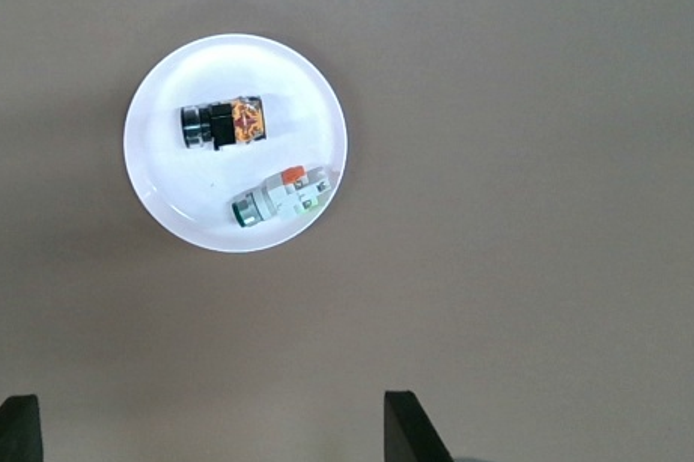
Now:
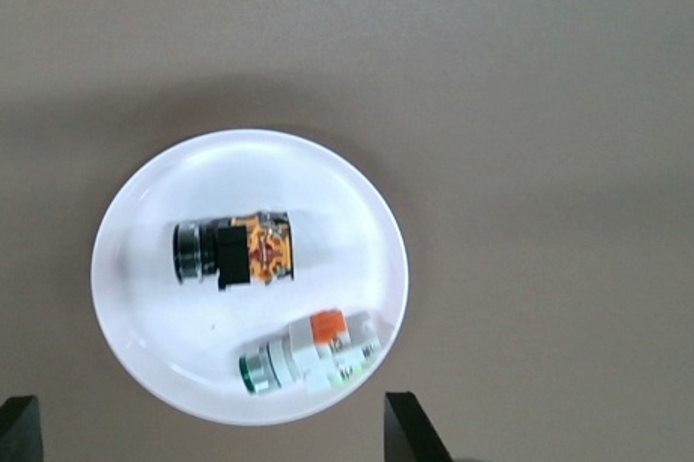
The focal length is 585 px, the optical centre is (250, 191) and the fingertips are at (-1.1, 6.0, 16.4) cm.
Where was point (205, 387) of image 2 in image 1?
[208, 230]
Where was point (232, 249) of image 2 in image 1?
[222, 119]
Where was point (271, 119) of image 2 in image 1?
[245, 28]
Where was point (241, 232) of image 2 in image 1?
[227, 107]
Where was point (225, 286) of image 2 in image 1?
[218, 147]
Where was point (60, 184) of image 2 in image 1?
[98, 84]
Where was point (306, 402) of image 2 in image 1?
[282, 230]
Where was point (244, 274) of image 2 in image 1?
[231, 137]
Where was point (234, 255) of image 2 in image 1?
[223, 124]
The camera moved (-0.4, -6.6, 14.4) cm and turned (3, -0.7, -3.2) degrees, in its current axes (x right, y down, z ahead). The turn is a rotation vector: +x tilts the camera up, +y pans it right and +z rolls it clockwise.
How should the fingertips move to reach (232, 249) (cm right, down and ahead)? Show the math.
Match in image 1: (222, 119)
Lens distortion: small
With the camera's turn undone = (222, 119) rotated by (-3, 0.7, 3.2) degrees = (232, 149)
Disparity in y = 149 - 249 = -100 px
Pixels from centre = 149 - 191 = -42 px
Depth = (focal length × move down - pixels from centre × move ahead) / disparity = (585 × (-6.6) - (-42) × 14.4) / (-100) = (-3861 - (-604.8)) / (-100) = -3256.2 / (-100) = 32.6 cm
Right of the camera = (x - centre x) × depth / focal length = (232 - 250) × 32.6 / 585 = -1.0 cm
Down from the camera = (y - centre y) × depth / focal length = (249 - 191) × 32.6 / 585 = 3.2 cm
Offset = (right, down, depth) - fingertips = (-1.0, 3.2, 32.6) - (-1.1, 6.0, 16.4) = (0.1, -2.8, 16.2) cm
Would closing now pinch that exact spot? no
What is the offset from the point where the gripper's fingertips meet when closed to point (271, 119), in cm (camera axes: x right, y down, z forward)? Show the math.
Match in image 1: (245, 28)
Lens distortion: small
With the camera's turn undone = (245, 28) rotated by (-3, 0.7, 3.2) degrees = (260, 61)
Disparity in y = 61 - 119 = -58 px
Pixels from centre = 61 - 191 = -130 px
Depth = (focal length × move down - pixels from centre × move ahead) / disparity = (585 × (-6.6) - (-130) × 14.4) / (-58) = (-3861 - (-1872)) / (-58) = -1989 / (-58) = 34.3 cm
Right of the camera = (x - centre x) × depth / focal length = (271 - 250) × 34.3 / 585 = 1.2 cm
Down from the camera = (y - centre y) × depth / focal length = (119 - 191) × 34.3 / 585 = -4.2 cm
Offset = (right, down, depth) - fingertips = (1.2, -4.2, 34.3) - (-1.1, 6.0, 16.4) = (2.3, -10.2, 17.9) cm
Would closing now pinch that exact spot? no
